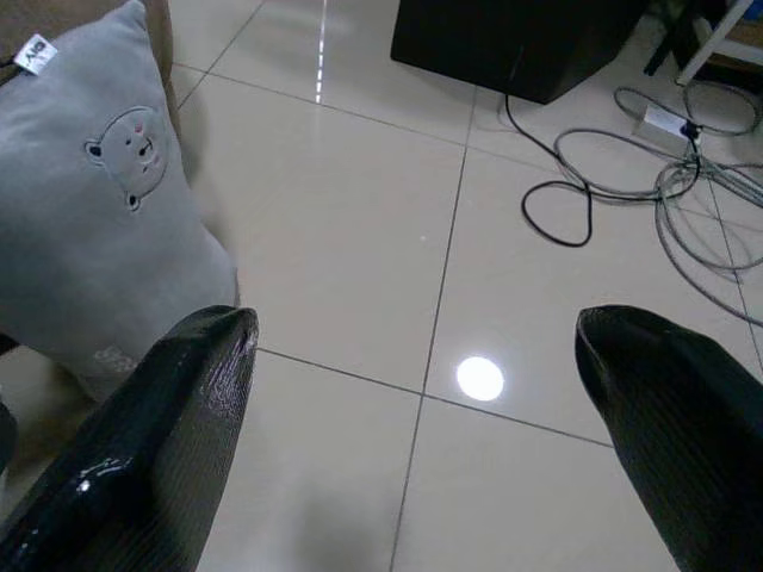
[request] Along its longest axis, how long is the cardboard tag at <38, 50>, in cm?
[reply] 2.6 cm
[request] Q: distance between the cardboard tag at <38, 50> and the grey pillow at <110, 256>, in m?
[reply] 0.154 m
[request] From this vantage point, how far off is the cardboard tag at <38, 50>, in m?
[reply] 0.343 m
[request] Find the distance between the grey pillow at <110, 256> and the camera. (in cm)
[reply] 39.6 cm
